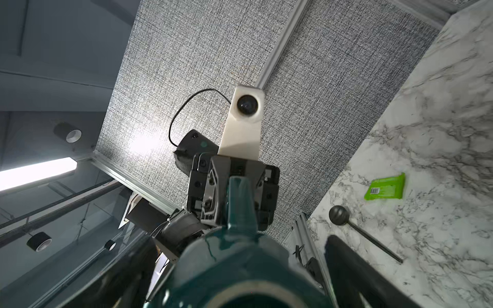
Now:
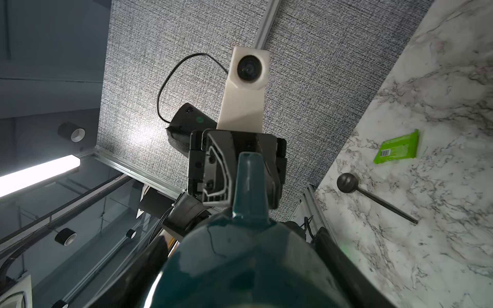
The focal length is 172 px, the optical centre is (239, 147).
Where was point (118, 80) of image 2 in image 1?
[128, 91]
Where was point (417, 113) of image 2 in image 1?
[404, 158]
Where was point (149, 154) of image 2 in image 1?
[147, 165]
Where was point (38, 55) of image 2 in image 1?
[50, 55]
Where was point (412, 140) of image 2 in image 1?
[399, 182]
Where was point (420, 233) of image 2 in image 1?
[404, 272]
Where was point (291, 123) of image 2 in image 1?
[289, 151]
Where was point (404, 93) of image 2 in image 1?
[393, 137]
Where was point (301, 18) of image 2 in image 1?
[304, 58]
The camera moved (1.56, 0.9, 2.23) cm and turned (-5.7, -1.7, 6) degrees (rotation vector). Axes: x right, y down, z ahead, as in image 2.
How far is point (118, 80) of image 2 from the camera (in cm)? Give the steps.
Same point in image 1: (128, 91)
Lens distortion: small
Without the rotation = (128, 91) rotated by (5.7, 1.7, -6) degrees = (125, 85)
Disparity in x = 125 - 118 = 7 px, too small to triangulate
Estimated depth: about 69.0 cm
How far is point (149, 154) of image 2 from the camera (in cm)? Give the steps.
Same point in image 1: (147, 165)
Lens distortion: small
Without the rotation = (147, 165) rotated by (5.7, 1.7, -6) degrees = (156, 157)
Disparity in x = 156 - 149 = 7 px, too small to triangulate
Estimated depth: about 76.1 cm
